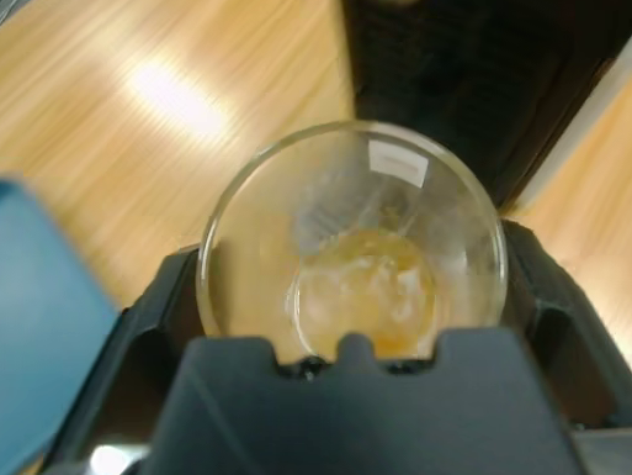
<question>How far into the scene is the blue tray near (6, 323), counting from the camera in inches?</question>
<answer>8.3</answer>
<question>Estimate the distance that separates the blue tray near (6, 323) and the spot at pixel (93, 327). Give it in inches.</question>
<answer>2.1</answer>
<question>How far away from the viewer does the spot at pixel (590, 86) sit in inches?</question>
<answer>4.0</answer>
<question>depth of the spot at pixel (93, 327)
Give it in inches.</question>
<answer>8.0</answer>
